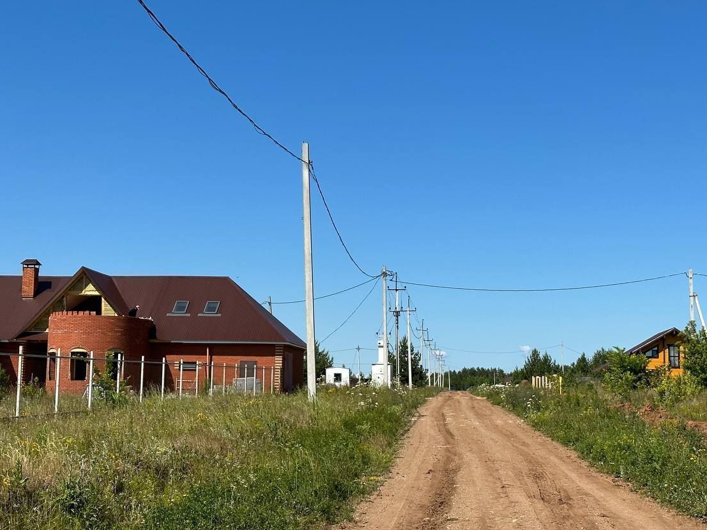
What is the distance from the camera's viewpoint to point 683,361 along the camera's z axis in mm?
33686

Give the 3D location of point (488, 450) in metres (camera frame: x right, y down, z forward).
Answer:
(3.19, 4.38, 17.37)

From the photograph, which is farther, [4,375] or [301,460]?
[4,375]

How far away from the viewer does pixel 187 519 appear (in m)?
7.76

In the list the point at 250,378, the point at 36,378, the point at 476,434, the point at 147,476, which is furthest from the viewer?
the point at 250,378

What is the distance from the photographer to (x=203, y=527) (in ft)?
25.0

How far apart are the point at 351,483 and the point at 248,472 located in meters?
1.76

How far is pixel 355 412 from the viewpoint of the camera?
2077 centimetres

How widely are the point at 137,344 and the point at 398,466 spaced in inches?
936

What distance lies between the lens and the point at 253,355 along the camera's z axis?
3783cm

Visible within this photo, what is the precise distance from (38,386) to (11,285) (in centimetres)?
1152

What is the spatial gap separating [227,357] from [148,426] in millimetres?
24791

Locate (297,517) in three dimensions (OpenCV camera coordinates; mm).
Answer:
(-702, 3192, 9298)

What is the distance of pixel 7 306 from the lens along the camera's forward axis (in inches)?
1578

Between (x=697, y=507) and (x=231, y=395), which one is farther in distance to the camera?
(x=231, y=395)

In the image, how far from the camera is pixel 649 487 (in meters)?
11.9

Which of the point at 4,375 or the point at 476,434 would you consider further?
the point at 4,375

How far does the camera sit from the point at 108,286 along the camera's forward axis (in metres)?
39.1

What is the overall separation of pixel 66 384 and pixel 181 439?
1013 inches

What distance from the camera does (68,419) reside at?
48.9 feet

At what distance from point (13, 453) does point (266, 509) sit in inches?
133

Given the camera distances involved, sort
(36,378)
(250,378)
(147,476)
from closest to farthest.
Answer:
1. (147,476)
2. (36,378)
3. (250,378)

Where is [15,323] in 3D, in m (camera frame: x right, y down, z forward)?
(-17.69, 3.06, 38.49)
